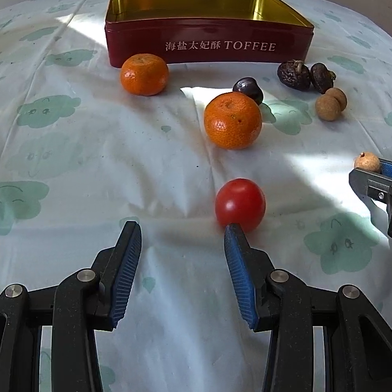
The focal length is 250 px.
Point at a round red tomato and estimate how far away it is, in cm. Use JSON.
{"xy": [240, 204], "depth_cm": 12.7}
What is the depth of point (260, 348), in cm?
10.0
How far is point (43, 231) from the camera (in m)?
0.135
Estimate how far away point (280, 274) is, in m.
0.077
